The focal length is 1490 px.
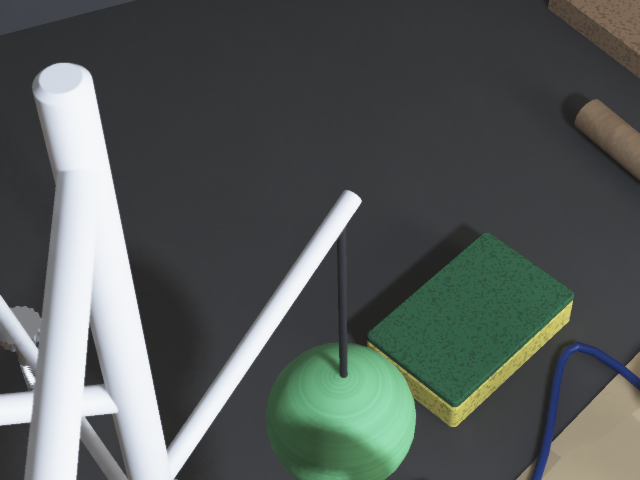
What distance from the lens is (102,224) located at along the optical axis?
1.282 feet

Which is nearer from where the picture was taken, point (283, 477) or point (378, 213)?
point (283, 477)

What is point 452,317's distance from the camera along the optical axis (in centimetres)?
91.1

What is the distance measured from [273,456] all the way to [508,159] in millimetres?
282

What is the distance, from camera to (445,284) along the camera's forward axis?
92.7cm

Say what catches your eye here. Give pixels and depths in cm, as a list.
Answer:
- ball (340, 415): 62.9 cm

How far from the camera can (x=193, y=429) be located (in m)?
0.518

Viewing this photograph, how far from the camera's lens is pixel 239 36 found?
1.112 m

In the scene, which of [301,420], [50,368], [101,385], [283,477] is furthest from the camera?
[283,477]

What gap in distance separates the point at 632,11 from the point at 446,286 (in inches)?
11.61

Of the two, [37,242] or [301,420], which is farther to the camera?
[37,242]

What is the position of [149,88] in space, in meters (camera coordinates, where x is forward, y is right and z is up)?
(1.080, -0.124, 0.110)

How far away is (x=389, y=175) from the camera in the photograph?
3.356ft

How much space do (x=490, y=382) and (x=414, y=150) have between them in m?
0.208

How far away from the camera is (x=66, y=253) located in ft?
1.162

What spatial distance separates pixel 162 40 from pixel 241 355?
0.620 metres

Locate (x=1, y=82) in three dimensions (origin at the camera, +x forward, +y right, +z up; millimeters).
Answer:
(1087, -233, 115)

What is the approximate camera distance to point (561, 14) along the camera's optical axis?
43.79 inches
